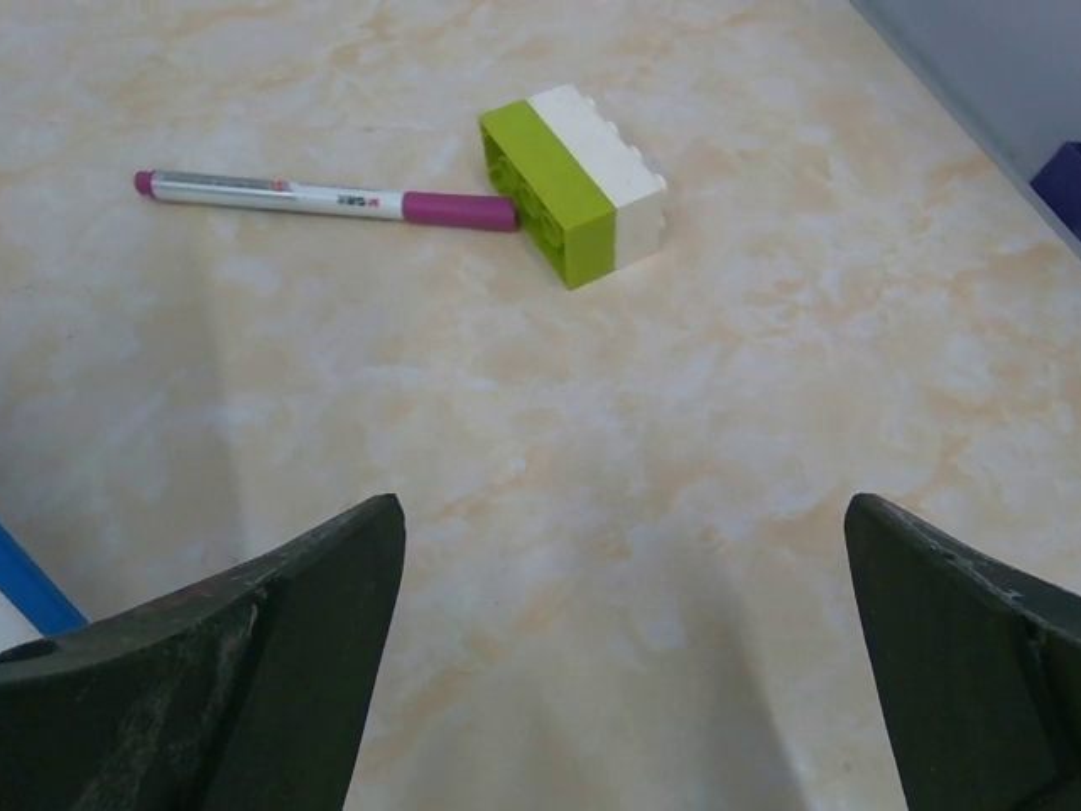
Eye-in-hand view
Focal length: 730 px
Does the green-and-white brick at (585, 190) measure over 0.02 m across?

yes

Toward the marker at (480, 212), how far does the green brick at (534, 169) need to go in each camera direction: left/right, up/down, forward/back?

left 0.02 m; down 0.01 m; forward 0.02 m

Camera directions only: what left/right, up/down and forward/back move takes the green-and-white brick at (585, 190) to the green brick at (534, 169)?

left 0.02 m; up 0.01 m; forward 0.00 m

